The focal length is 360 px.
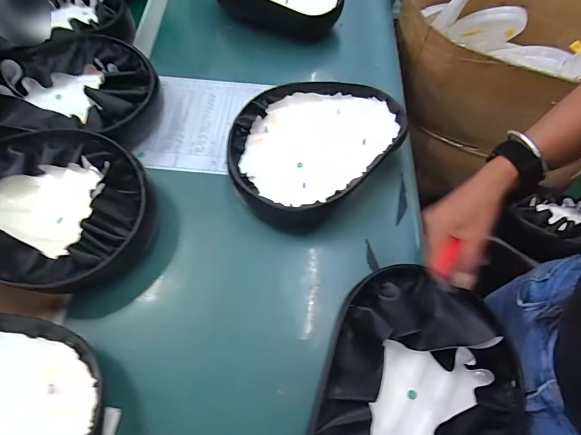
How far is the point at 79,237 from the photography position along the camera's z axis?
472mm

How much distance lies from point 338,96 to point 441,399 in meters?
0.464

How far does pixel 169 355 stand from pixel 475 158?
2.509 feet

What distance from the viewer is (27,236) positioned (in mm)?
483

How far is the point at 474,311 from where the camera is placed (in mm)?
408

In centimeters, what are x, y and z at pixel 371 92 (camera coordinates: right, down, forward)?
(13.8, -21.1, 59.9)

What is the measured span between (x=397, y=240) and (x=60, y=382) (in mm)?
468

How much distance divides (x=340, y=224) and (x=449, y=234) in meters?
0.176

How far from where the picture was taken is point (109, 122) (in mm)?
562

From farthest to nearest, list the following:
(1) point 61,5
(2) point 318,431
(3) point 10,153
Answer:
(1) point 61,5 → (3) point 10,153 → (2) point 318,431

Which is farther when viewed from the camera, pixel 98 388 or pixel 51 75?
pixel 51 75

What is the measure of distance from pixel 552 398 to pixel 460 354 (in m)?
0.090

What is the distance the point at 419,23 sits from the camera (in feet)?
2.362

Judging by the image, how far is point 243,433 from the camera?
446 millimetres

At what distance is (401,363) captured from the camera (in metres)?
0.400

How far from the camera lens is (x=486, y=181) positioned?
36.9 centimetres

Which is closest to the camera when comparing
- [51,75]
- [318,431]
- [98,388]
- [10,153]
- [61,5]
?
[318,431]

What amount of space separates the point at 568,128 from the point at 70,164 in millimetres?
608

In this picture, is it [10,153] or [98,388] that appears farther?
[10,153]

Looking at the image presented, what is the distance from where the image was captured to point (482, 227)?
367 mm

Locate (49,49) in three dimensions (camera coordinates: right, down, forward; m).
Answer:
(-0.416, -0.292, 0.640)

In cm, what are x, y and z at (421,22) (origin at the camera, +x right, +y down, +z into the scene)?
(26.9, -39.9, 72.1)

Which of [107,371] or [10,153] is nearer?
[107,371]
